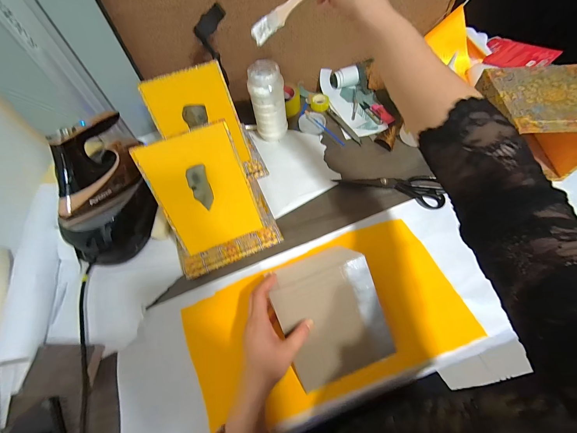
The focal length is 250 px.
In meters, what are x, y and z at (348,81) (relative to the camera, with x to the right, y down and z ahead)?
(0.172, -0.384, 0.717)

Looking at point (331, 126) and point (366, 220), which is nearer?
point (366, 220)

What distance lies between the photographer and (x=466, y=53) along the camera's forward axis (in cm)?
68.6

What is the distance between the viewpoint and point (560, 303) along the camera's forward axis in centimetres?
18.4

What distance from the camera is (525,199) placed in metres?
0.230

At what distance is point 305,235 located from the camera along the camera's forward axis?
528 mm

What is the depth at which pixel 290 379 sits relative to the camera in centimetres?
38.8

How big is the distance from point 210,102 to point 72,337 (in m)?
0.533

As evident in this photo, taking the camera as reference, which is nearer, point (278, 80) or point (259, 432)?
point (259, 432)

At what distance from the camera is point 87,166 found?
454mm

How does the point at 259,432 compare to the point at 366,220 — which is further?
the point at 366,220

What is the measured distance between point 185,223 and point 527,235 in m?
0.445

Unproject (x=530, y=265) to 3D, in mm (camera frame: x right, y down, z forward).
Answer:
(198, 40, 206)

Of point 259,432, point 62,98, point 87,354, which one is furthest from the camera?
point 62,98

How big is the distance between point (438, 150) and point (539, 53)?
76.7cm

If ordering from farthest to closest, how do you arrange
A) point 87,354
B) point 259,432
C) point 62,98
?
point 62,98 → point 87,354 → point 259,432

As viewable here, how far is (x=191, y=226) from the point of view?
44.5cm

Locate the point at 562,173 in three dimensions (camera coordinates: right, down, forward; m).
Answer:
(0.570, -0.090, 0.524)

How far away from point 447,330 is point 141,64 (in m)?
0.813

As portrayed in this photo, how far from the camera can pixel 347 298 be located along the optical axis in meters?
0.388

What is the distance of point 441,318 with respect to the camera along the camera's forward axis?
418mm

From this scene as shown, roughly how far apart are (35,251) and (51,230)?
0.156ft

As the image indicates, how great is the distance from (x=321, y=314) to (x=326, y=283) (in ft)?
0.154
